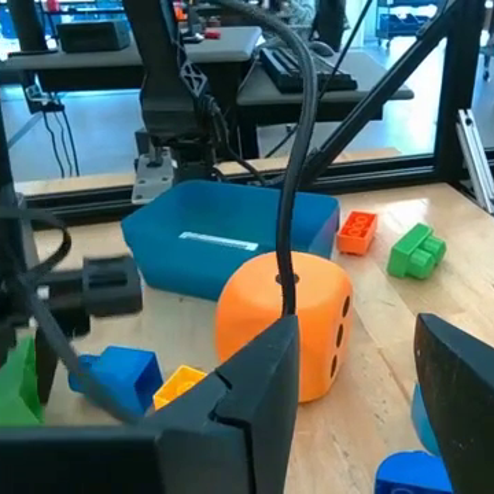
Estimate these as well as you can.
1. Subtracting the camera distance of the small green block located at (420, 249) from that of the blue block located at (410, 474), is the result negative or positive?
Negative.
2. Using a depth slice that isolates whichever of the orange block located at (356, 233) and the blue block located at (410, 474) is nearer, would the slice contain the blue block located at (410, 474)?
Yes.
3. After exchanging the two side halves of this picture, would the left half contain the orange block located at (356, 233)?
Yes.
